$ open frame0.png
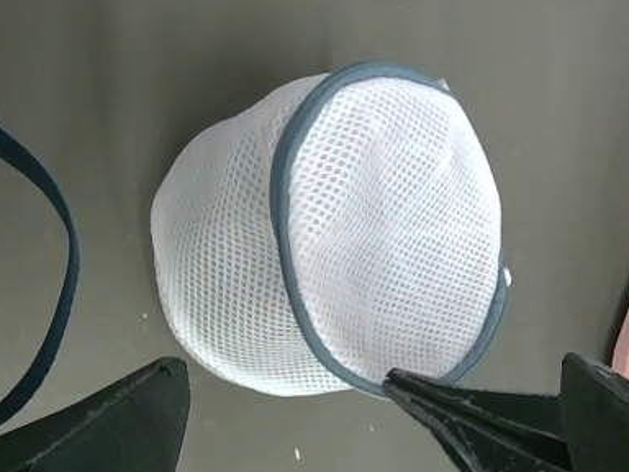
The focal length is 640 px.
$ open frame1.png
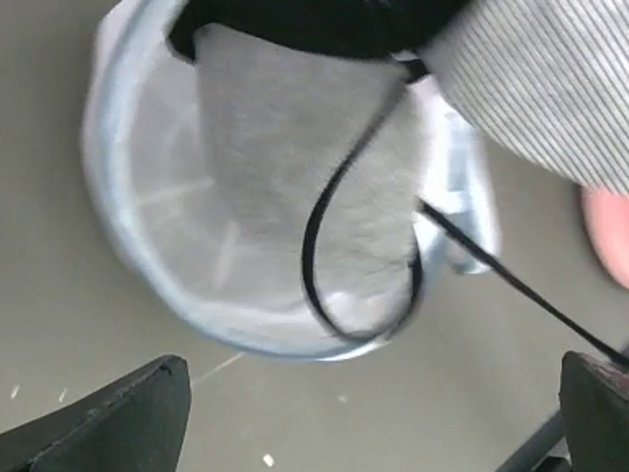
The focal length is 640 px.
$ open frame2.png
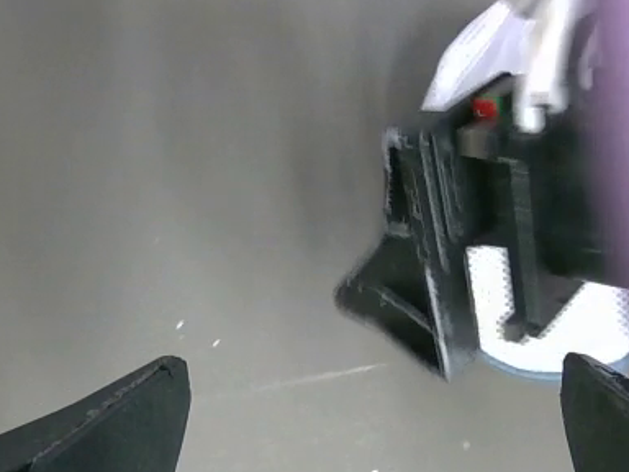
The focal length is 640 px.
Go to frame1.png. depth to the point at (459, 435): 45 cm.
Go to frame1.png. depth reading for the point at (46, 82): 33 cm.
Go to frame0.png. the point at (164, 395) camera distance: 13 cm.
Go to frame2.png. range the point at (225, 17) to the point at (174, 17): 3 cm.
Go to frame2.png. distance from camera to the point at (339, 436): 36 cm.
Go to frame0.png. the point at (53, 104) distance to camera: 35 cm.
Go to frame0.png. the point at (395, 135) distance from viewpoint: 29 cm.
